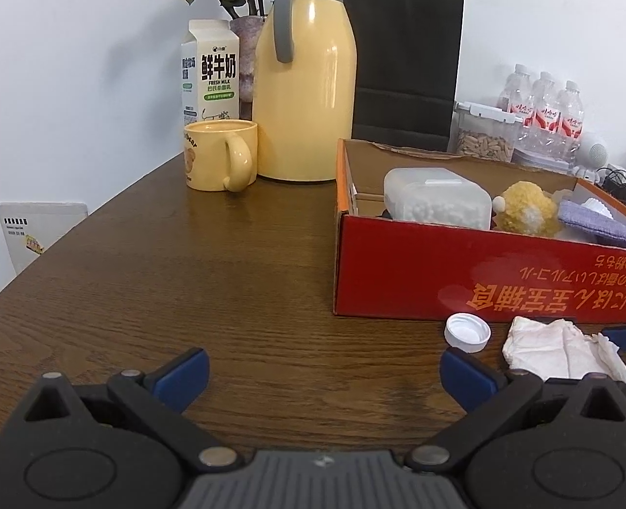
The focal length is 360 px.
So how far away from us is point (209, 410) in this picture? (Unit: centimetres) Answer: 16.3cm
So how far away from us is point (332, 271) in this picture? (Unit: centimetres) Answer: 28.1cm
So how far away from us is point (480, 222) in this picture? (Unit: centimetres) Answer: 23.4cm
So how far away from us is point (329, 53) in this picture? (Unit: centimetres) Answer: 39.9cm
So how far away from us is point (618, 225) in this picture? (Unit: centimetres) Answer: 21.3cm
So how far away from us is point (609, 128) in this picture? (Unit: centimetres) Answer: 58.5cm
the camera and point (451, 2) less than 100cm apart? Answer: yes
